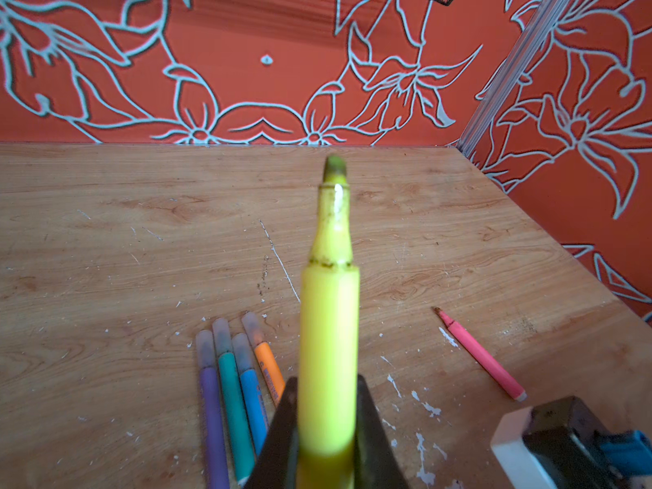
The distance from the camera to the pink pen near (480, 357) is 13.3 in.
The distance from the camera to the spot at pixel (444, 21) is 20.7 in.
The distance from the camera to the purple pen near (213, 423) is 9.1 in.
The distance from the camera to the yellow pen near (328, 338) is 2.7 in.
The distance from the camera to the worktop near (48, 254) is 11.7 in.
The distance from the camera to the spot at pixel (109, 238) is 12.9 in.
